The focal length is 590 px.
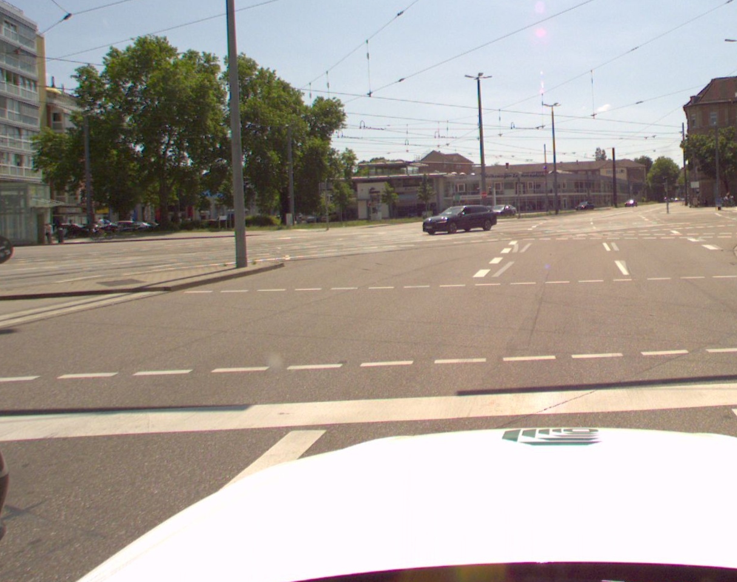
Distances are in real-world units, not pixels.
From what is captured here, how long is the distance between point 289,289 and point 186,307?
2.22 meters

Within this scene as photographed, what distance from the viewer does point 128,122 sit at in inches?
2837

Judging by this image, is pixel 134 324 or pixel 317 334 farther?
pixel 134 324

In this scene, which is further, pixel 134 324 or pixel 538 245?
pixel 538 245

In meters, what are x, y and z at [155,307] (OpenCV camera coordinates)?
(-3.22, 0.19, 11.06)

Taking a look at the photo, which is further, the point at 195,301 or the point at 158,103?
the point at 158,103

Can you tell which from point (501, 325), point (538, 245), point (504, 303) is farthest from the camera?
point (538, 245)

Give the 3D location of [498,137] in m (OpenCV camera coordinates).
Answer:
(7.41, -8.69, 32.88)

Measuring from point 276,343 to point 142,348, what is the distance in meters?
1.46

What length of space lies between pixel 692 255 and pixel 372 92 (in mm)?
12557

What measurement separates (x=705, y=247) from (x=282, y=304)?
1325cm

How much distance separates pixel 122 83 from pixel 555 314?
65.6 meters

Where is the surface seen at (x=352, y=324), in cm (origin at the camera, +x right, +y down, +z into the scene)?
(-13, 42, 839)

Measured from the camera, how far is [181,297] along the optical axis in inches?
478

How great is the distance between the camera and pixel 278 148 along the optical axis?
2906 inches

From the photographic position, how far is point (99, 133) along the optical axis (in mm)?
64666

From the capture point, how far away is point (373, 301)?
10.2 meters

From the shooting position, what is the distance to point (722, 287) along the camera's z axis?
9.28 metres

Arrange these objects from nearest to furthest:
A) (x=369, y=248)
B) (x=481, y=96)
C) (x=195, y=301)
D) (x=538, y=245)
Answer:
(x=195, y=301)
(x=538, y=245)
(x=369, y=248)
(x=481, y=96)

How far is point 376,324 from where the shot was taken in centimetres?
815

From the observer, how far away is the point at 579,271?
1283cm

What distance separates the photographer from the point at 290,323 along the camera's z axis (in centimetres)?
872

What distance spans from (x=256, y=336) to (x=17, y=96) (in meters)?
73.5
